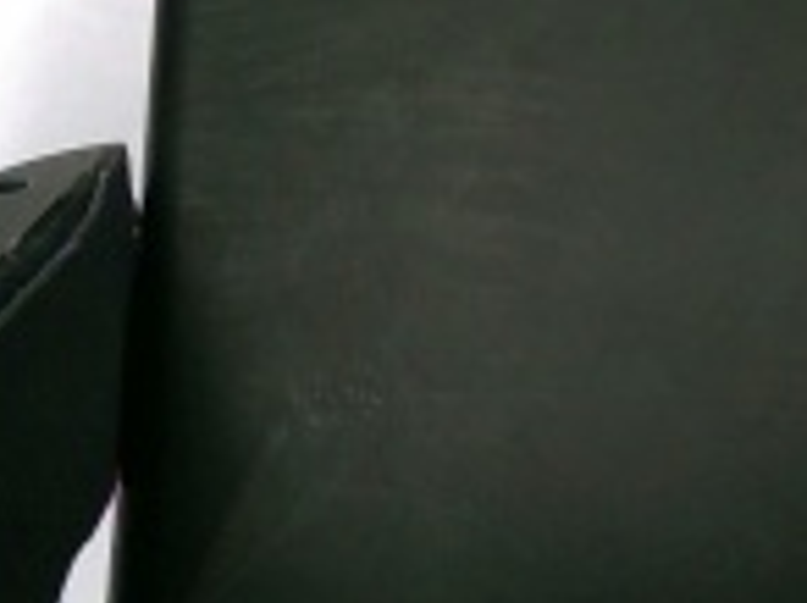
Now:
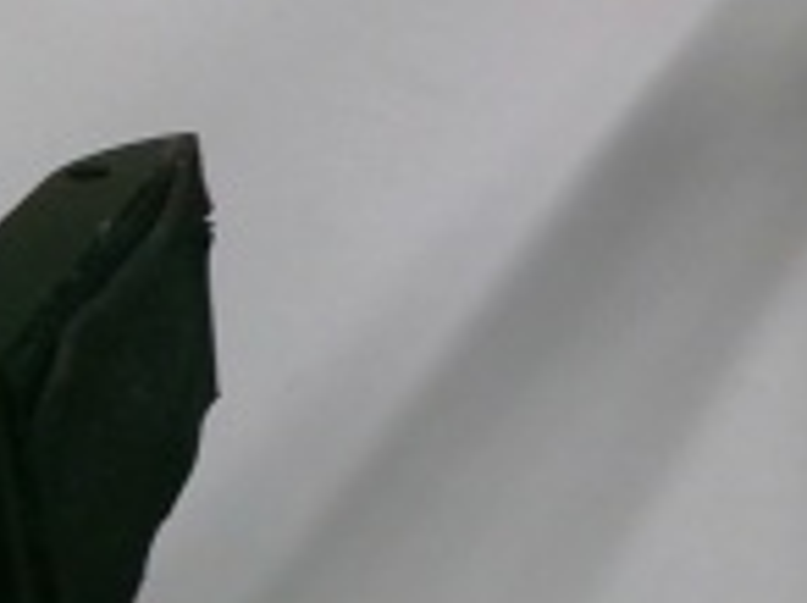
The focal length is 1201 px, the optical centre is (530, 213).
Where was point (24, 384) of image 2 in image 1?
on the gripper
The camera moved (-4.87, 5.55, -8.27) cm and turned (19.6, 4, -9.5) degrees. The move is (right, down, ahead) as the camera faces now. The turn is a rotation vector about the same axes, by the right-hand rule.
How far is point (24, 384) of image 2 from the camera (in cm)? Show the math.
In image 1: it moves with the camera, so can't triangulate
Estimated depth: about 7.4 cm
